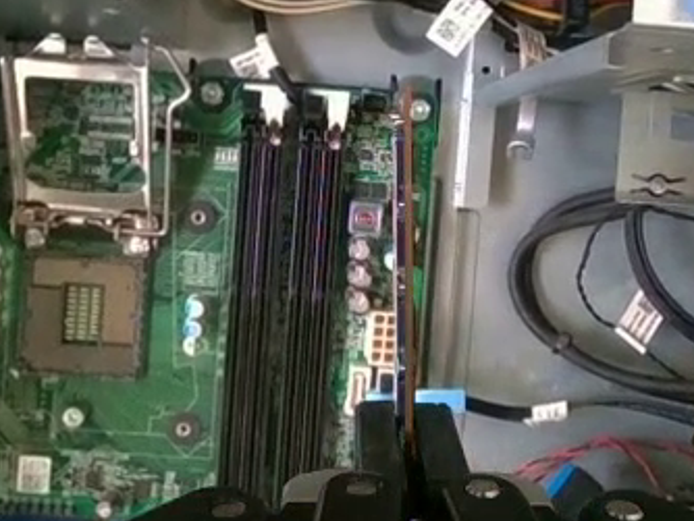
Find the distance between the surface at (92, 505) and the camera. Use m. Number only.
0.301
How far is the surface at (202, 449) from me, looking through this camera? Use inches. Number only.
11.8
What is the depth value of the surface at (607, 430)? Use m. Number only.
0.314
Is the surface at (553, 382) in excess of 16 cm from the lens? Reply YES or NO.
YES.
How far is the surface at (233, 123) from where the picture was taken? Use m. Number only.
0.285
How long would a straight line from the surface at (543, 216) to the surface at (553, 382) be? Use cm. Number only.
6.3
